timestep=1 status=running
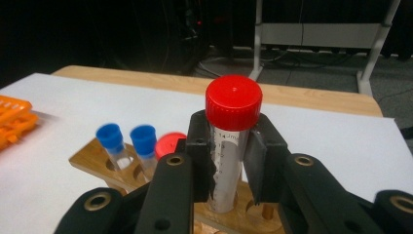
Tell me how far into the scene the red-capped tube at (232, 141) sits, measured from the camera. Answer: roughly 81mm
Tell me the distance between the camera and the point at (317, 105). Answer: roughly 370mm
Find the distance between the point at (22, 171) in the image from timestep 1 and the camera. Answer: roughly 294mm
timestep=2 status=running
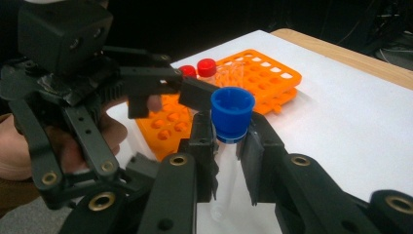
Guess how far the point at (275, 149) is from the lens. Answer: roughly 74mm
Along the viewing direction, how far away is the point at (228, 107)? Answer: roughly 71mm
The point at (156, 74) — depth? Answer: roughly 158mm
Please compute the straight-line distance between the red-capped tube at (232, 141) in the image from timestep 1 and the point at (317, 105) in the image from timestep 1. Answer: roughly 345mm
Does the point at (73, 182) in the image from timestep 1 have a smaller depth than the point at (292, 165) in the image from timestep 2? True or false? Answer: false
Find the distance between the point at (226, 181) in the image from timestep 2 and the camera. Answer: roughly 97mm
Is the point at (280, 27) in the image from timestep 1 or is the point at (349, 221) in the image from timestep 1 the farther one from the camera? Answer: the point at (280, 27) in the image from timestep 1
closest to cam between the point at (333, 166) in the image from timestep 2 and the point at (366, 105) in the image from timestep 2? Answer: the point at (333, 166) in the image from timestep 2
